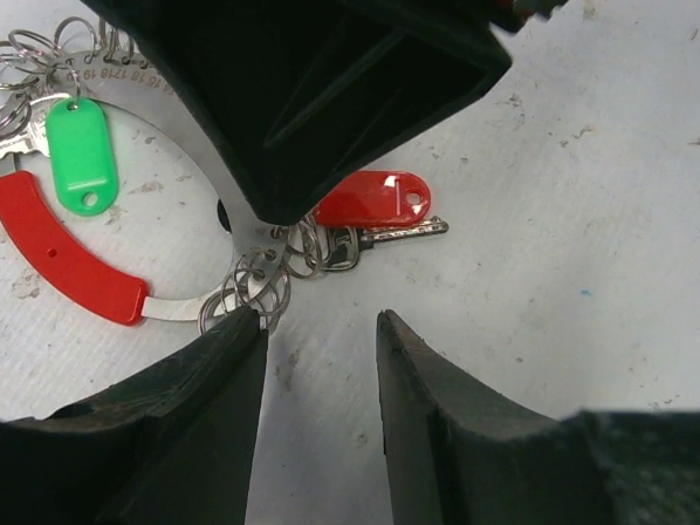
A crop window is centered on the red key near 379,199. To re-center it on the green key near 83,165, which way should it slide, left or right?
left
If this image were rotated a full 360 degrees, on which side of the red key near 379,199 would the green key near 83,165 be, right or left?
left
